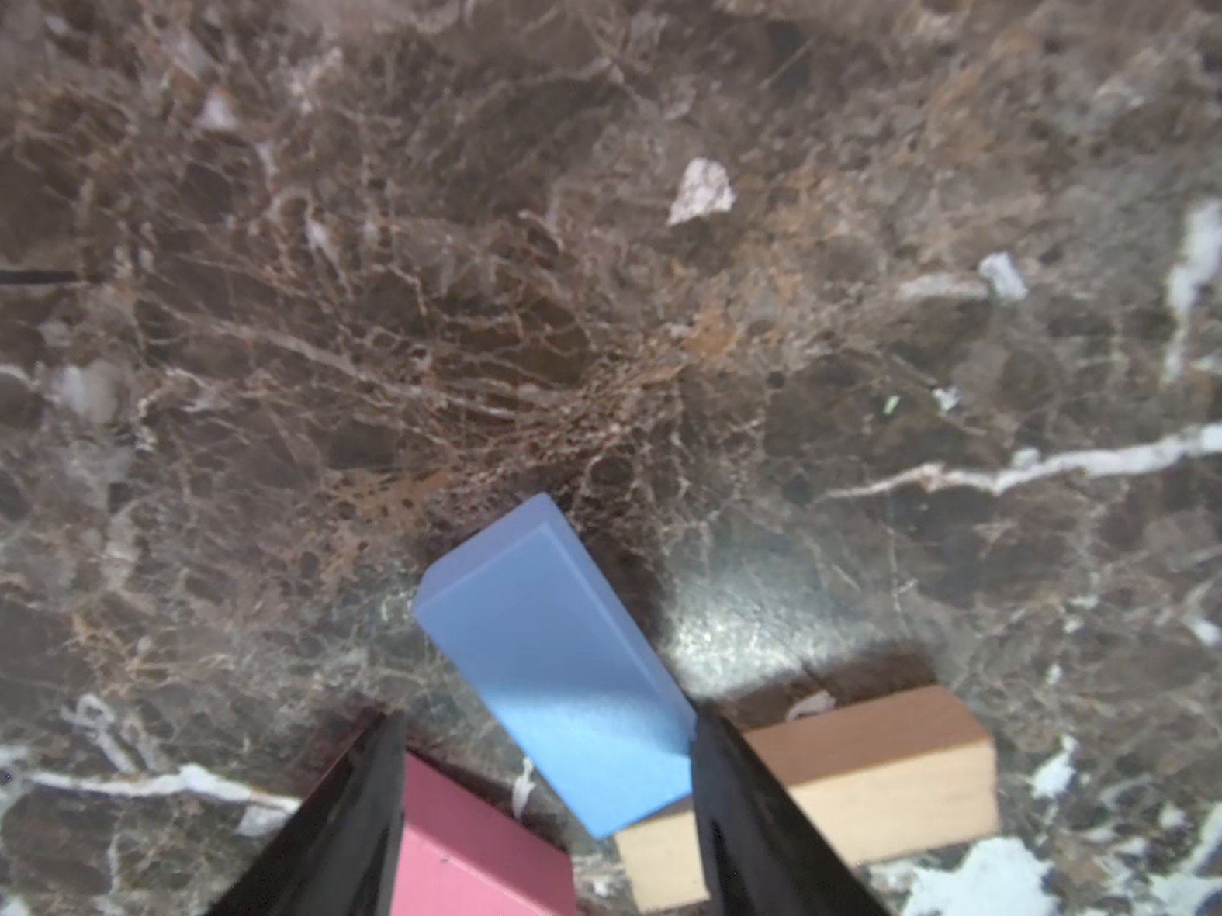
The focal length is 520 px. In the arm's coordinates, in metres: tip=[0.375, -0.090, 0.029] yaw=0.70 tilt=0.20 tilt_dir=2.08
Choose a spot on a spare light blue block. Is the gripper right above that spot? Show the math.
Spare light blue block: at (547, 662)
Where the gripper would land: (549, 739)
Error right in the image ≈ -0.001 m
Error up in the image ≈ 0.015 m
Image right, in the arm's axes = (cos(yaw), sin(yaw)) = (cos(0.70), sin(0.70)) = (0.765, 0.644)
Image up, in the arm's axes = (-sin(yaw), cos(yaw)) = (-0.644, 0.765)
Move = error right * image right + error up * image up = -0.001 * (0.765, 0.644) + 0.015 * (-0.644, 0.765) = (-0.010, 0.011) m
Target = tip + move = (0.375, -0.090) + (-0.010, 0.011) = (0.365, -0.079) m
Distance to move = sqrt((-0.010)^2 + 0.011^2) = 0.015 m
Lined up (within 0.02 m)? 0.015 < 0.02, so yes
